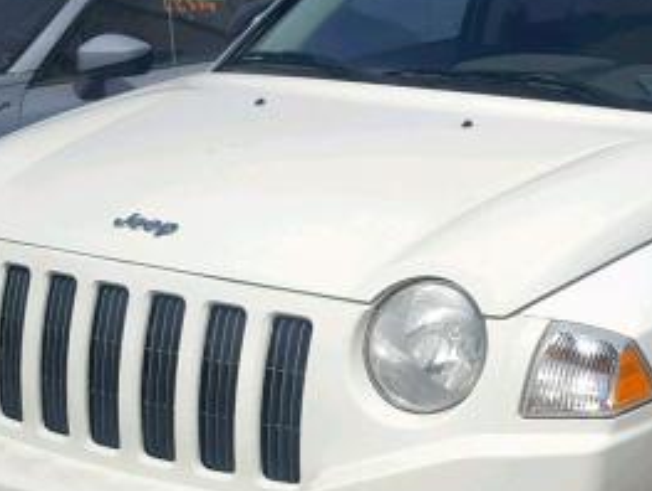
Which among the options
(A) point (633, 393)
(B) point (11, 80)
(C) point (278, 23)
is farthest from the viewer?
(B) point (11, 80)

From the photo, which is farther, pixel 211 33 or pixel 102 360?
pixel 211 33

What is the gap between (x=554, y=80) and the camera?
4213mm

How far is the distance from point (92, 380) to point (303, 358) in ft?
1.61

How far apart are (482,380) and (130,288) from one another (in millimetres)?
754

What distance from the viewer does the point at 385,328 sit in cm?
320

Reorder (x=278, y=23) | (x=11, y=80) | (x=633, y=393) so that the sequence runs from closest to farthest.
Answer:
(x=633, y=393)
(x=278, y=23)
(x=11, y=80)

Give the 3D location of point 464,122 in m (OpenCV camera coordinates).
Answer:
(0.32, -0.28, 4.00)

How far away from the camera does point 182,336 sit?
335 centimetres

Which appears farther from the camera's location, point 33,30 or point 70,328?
point 33,30

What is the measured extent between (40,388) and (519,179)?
3.44 ft

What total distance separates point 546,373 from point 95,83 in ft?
12.6

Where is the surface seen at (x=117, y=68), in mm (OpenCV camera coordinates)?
(-735, -629, 6330)

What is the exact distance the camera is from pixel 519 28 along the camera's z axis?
4.50 m

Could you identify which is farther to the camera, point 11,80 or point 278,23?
point 11,80

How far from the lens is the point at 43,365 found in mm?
3554

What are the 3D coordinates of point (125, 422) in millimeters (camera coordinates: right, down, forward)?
(-385, 342, 3415)

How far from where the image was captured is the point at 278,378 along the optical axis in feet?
10.6

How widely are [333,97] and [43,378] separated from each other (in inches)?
46.7

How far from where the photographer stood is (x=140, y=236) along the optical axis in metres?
3.53

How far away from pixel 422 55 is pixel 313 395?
1609mm

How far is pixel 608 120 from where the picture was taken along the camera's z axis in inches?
155

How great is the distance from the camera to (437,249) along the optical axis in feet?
10.7
